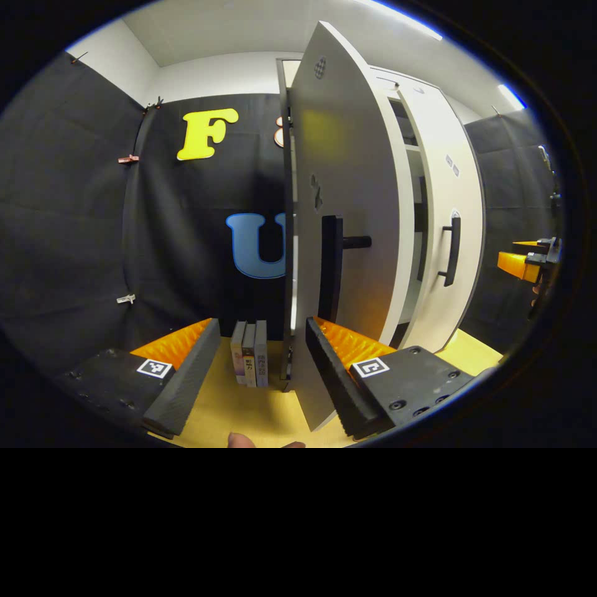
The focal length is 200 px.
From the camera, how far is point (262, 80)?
85.0 cm.
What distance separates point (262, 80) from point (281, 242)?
103.2 cm.
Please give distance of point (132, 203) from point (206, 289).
57.1 cm.
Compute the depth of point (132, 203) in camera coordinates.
66.0 cm.
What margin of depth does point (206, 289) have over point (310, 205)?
48.6 cm.
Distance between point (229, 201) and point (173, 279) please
48.5 cm.
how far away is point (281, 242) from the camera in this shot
85.0 cm.
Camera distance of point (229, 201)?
81.0 cm.
